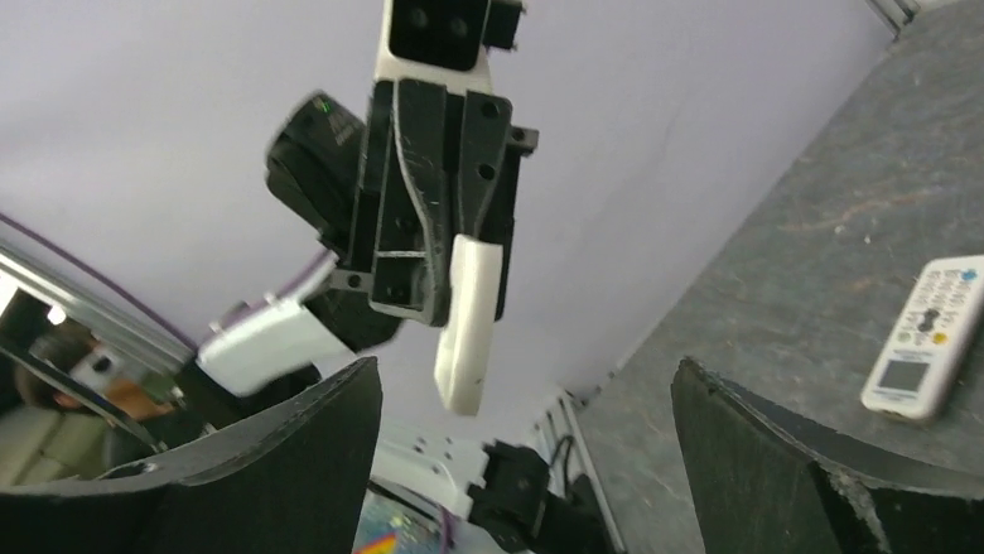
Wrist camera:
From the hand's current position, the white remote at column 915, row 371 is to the right.
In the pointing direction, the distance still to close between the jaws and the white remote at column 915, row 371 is 0.115 metres.
